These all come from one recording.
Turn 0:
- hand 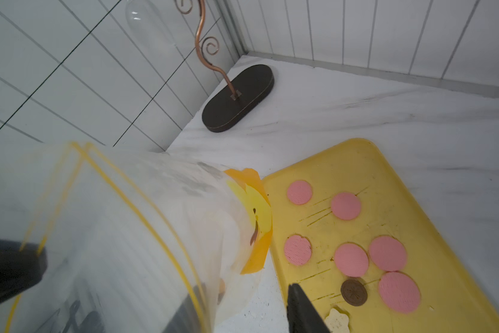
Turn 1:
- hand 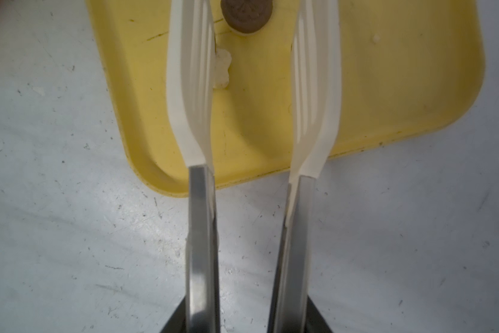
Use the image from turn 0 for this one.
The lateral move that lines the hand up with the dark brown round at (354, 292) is 5.7 in right.
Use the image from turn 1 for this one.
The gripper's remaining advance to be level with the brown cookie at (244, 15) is 3.5 in.
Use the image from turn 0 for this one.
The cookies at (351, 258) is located 9.9 in from the end effector's fingertips.
